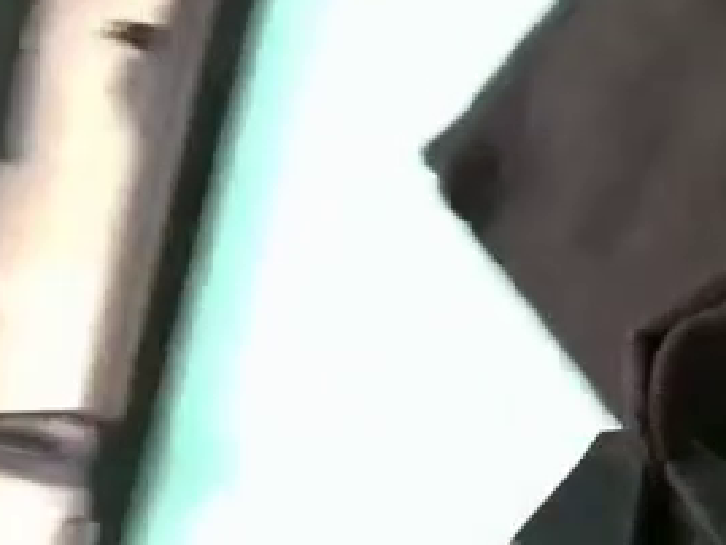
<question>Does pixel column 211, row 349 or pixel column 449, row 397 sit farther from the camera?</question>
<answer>pixel column 211, row 349</answer>
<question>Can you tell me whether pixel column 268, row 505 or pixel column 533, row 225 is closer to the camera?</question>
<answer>pixel column 533, row 225</answer>
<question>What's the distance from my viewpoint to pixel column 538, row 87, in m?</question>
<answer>about 0.184 m</answer>
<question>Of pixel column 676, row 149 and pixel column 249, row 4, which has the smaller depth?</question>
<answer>pixel column 676, row 149</answer>
